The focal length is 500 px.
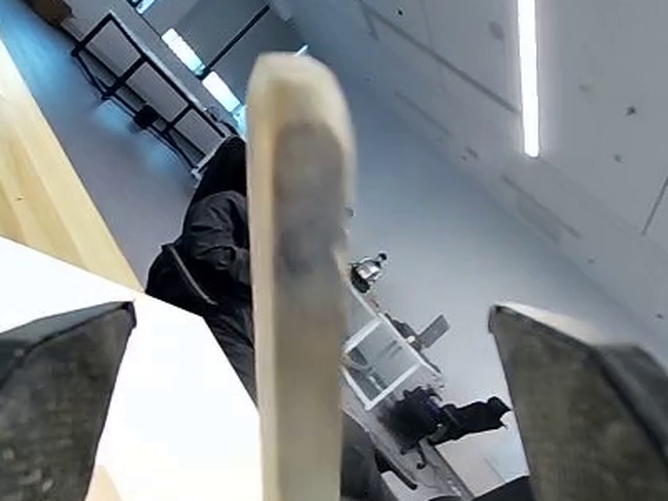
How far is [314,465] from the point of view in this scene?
3.17 inches

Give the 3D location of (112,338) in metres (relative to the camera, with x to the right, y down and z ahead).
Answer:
(-0.038, 0.015, 0.083)

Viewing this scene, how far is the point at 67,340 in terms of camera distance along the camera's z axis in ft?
0.227

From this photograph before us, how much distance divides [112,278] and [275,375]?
0.606 meters

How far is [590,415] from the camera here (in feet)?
0.223

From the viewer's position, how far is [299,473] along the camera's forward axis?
0.265 feet

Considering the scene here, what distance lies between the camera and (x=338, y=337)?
72 millimetres

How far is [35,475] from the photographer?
6.1 cm

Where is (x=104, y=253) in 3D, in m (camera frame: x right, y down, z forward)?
(-0.305, 0.005, 0.649)

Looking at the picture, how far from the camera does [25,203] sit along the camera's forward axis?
1.862 feet

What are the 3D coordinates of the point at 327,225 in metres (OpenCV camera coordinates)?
(-0.001, -0.003, 0.065)

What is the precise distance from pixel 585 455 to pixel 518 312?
28 millimetres

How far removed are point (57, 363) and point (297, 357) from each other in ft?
0.109

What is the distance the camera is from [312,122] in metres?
0.060

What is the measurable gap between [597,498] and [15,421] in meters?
0.074

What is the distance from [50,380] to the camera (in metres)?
0.065
